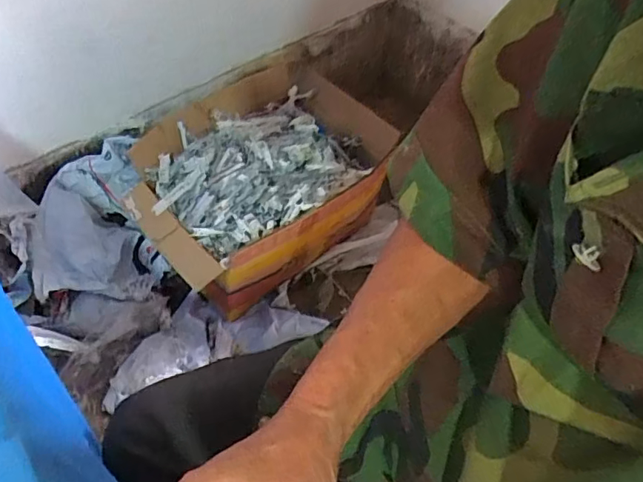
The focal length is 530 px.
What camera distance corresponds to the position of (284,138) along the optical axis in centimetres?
109.4

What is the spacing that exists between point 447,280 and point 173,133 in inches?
31.17

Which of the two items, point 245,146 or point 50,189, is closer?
point 50,189

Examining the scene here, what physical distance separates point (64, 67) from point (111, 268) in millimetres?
387

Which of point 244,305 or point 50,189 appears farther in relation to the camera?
point 244,305

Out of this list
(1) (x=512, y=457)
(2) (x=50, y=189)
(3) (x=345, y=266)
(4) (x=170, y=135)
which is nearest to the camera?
(1) (x=512, y=457)

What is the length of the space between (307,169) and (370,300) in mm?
728

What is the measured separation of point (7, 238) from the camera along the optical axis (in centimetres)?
84.7

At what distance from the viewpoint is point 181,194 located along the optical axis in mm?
984

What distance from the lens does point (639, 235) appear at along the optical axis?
0.22 meters

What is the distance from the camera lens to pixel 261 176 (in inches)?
39.99

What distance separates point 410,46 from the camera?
1.39m

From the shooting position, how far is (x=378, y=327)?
344 mm

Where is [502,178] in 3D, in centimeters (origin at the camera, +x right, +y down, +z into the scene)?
(11.2, -4.0, 35.1)

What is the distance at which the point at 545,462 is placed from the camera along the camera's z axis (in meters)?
0.36

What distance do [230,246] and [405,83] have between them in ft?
2.42

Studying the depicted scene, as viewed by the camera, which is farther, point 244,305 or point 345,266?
point 345,266

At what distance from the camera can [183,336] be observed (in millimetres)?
1045

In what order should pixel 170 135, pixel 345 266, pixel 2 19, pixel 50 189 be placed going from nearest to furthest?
pixel 2 19 < pixel 50 189 < pixel 170 135 < pixel 345 266

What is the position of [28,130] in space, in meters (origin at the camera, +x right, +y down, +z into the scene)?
(-0.546, -0.207, 0.928)

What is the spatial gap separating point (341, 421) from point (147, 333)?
0.82 meters

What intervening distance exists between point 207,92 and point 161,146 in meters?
0.17

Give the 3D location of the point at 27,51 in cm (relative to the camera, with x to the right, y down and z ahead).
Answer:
(-48.4, -31.3, 82.0)
